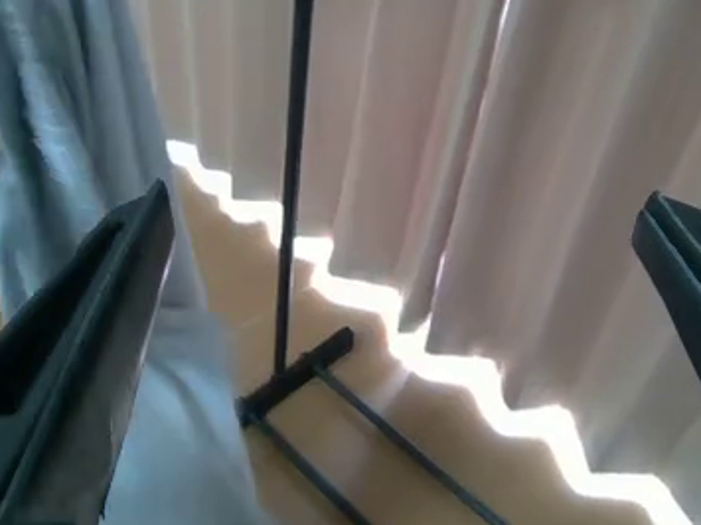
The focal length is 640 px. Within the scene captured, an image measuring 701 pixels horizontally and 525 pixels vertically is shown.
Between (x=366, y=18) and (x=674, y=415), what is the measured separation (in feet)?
2.66

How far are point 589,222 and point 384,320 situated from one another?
0.54m

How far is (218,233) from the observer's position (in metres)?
1.53

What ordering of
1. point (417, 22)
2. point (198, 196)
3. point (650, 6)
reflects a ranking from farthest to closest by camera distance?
point (198, 196), point (417, 22), point (650, 6)

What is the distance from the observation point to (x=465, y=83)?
0.94 m

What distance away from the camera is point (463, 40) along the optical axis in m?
0.91

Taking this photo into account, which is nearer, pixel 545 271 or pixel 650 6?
pixel 650 6

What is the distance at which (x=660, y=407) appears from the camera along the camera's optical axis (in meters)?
1.01

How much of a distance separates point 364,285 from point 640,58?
770 mm

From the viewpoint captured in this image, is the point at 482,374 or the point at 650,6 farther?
the point at 482,374

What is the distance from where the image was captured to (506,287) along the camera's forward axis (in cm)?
110.5

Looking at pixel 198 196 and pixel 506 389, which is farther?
pixel 198 196

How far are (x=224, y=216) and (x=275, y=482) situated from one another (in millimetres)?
721

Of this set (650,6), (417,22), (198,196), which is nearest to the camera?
(650,6)

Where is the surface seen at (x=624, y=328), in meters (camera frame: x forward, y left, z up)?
(0.967, -0.423, -0.102)

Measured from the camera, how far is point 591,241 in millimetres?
944

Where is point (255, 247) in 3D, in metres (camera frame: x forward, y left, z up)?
(1.500, 0.219, 0.035)

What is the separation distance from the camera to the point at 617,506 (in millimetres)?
1085

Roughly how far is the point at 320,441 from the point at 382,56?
0.68m

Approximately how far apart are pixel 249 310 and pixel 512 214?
606mm

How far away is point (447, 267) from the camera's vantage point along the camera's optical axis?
116.0cm

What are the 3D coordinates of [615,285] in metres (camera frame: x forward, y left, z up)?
(0.956, -0.404, -0.035)

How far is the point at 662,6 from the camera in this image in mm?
714
